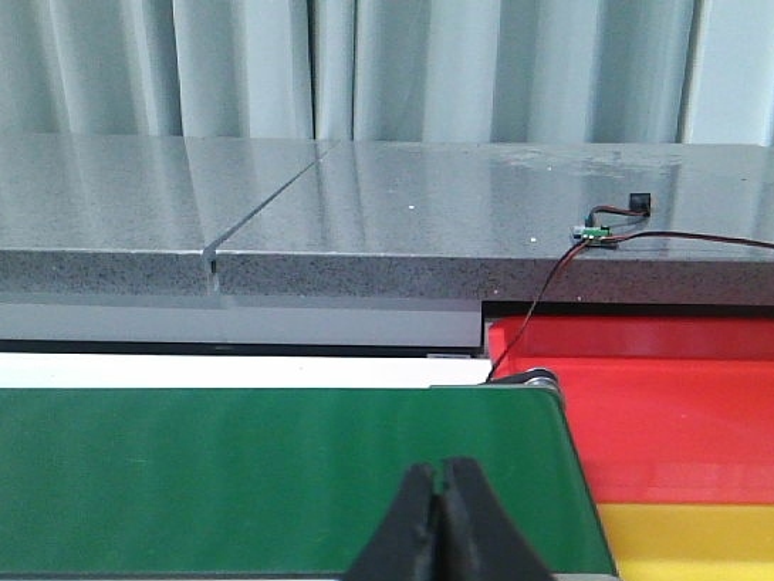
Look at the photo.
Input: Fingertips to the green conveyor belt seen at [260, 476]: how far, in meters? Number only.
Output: 0.234
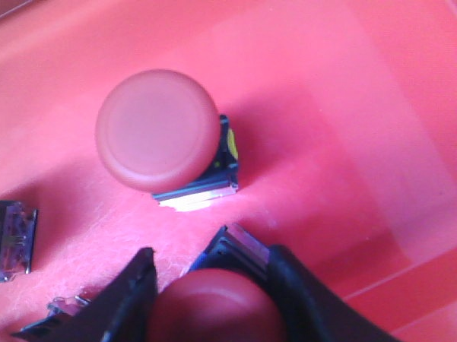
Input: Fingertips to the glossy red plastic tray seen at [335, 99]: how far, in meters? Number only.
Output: 0.115
